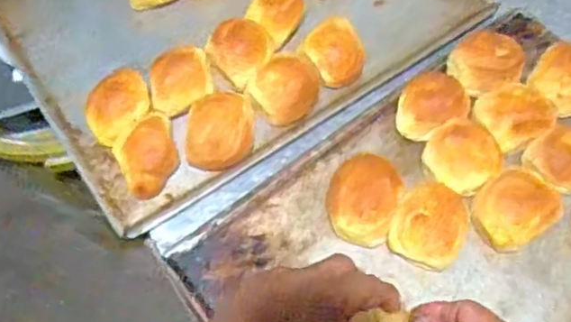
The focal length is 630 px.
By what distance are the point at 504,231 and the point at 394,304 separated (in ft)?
0.43

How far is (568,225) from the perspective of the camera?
55.7 centimetres

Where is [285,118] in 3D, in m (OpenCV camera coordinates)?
(0.000, -0.040, 0.596)

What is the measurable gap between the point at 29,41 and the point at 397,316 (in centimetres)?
45.9

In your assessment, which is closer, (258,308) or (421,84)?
(258,308)

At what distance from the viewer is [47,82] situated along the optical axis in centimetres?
63.3

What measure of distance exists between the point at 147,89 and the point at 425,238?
286 millimetres

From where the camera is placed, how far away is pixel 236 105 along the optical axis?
567 millimetres

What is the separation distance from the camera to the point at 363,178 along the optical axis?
1.795ft

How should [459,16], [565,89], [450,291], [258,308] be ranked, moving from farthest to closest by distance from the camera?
[459,16] → [565,89] → [450,291] → [258,308]

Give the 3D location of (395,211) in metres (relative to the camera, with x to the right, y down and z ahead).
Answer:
(0.096, 0.044, 0.548)

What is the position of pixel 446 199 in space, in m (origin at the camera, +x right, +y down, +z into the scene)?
(0.139, 0.033, 0.547)

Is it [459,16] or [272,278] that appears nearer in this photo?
[272,278]

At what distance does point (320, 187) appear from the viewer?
0.58 metres

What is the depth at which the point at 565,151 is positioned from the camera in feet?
1.89

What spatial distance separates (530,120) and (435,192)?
0.393 ft

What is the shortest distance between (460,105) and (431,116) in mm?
32

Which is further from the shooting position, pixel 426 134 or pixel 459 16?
pixel 459 16

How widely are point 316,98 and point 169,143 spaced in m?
0.15

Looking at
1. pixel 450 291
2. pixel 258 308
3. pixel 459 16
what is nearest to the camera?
pixel 258 308

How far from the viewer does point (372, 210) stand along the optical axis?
538 millimetres

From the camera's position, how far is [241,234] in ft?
1.83

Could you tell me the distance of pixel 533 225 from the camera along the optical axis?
543 millimetres
